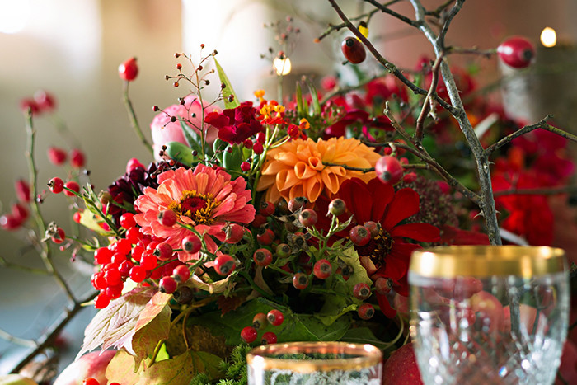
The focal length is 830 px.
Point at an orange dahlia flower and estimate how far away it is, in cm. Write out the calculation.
Pixel: (314, 167)
Opposite edges: (258, 182), (377, 154)
Size in the image = √((377 − 258)² + (182 − 154)²) = 122 px
Real size ≈ 6.9 cm
Distance = focal length × real size / size in the image = 830 × 6.9 / 122 = 46.9 cm
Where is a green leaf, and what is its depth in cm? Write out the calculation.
Pixel: (283, 332)
Opposite edges: (189, 319), (347, 327)
Size in the image = √((347 − 189)² + (327 − 319)²) = 158 px
Real size ≈ 8.6 cm
Distance = focal length × real size / size in the image = 830 × 8.6 / 158 = 45.2 cm
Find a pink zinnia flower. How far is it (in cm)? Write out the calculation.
Pixel: (194, 205)
Opposite edges: (134, 216), (250, 198)
Size in the image = √((250 − 134)² + (216 − 198)²) = 117 px
Real size ≈ 6.0 cm
Distance = focal length × real size / size in the image = 830 × 6.0 / 117 = 42.6 cm
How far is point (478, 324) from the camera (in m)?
0.355
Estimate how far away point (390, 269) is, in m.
0.457
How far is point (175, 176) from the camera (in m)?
0.432
